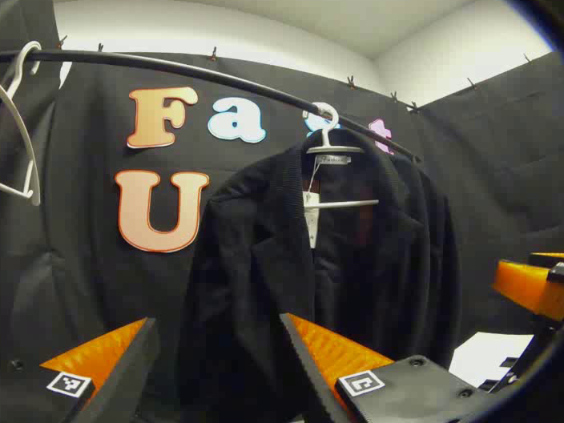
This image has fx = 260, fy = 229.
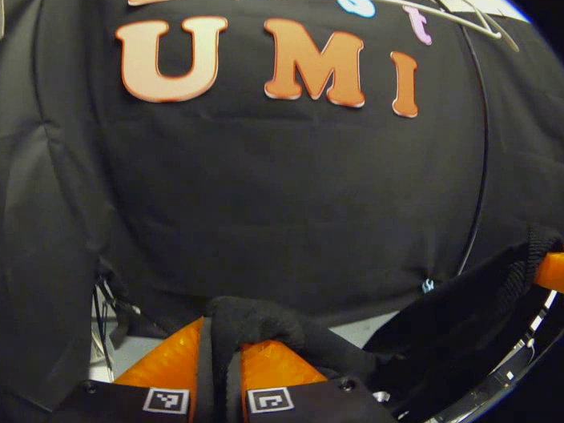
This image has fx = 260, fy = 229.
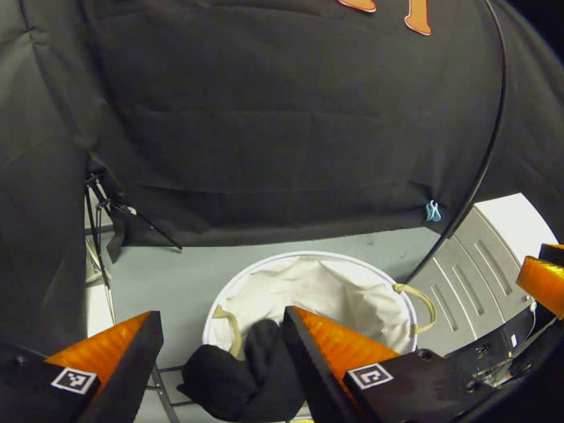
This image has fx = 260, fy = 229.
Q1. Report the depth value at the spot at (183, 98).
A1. Roughly 25.4 in from the viewpoint.

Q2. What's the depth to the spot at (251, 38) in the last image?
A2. 21.6 in or so.

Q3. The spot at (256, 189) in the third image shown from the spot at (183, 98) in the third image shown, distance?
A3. It comes to 17.9 in.

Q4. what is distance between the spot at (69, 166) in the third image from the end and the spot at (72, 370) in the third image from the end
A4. That's roughly 38.7 in.

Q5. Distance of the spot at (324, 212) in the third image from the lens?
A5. Depth: 42.8 in.

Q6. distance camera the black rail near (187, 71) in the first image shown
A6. 10.4 in.

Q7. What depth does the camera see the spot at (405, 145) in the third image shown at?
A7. 34.1 in from the camera.

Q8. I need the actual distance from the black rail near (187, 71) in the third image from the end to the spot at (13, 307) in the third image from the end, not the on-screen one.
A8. approx 34.4 in

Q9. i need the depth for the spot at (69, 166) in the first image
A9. The spot at (69, 166) in the first image sits about 27.4 in away.

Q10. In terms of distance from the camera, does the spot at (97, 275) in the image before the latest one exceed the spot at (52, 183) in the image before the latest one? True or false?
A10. true

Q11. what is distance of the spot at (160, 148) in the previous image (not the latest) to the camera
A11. Approximately 27.4 in.

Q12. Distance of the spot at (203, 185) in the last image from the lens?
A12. 35.1 in.

